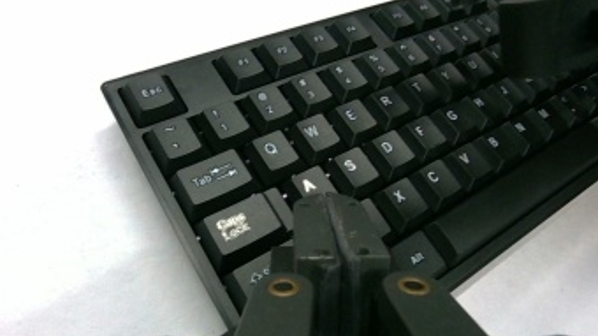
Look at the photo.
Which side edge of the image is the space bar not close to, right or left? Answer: left
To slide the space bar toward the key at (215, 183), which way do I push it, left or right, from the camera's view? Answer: left
